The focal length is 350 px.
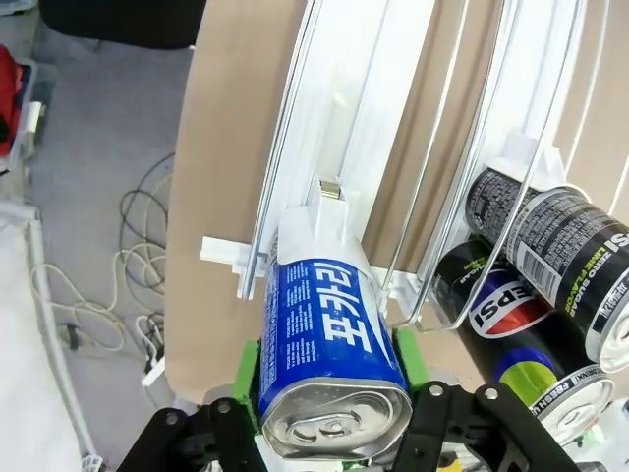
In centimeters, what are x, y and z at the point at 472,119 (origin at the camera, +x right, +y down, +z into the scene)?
(9.6, -8.6, 20.2)

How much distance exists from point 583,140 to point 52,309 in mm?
1819

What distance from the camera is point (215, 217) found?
22.0 cm

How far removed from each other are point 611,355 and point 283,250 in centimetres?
15.6

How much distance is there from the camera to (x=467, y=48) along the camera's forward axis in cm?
18.0

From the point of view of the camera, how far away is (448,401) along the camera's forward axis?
3.79 inches

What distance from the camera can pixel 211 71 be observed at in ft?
0.586

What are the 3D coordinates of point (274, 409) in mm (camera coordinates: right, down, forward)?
(-15, 48, 102)

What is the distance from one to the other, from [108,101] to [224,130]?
1.112 m

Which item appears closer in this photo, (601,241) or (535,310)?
(601,241)

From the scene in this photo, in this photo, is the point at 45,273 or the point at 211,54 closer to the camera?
the point at 211,54

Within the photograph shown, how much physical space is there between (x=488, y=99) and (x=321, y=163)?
0.115 meters

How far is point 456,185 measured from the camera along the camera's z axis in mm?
219

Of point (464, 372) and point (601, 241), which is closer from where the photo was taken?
point (601, 241)

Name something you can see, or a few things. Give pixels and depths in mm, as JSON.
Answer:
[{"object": "dispenser", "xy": [345, 148], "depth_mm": 203}]

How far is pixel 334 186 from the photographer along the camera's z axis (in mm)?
192

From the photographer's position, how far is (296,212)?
0.664ft

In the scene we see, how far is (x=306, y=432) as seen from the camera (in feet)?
0.359
